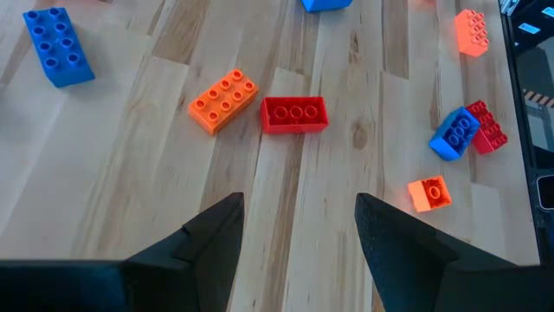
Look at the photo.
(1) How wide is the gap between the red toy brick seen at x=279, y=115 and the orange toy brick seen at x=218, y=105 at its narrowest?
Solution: Roughly 0.9 centimeters.
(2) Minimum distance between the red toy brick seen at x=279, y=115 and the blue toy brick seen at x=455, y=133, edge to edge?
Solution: Roughly 13.6 centimeters.
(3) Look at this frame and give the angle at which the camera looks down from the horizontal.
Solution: Roughly 68°.
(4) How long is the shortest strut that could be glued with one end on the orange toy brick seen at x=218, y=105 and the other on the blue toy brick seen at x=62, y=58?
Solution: Roughly 8.6 centimeters.
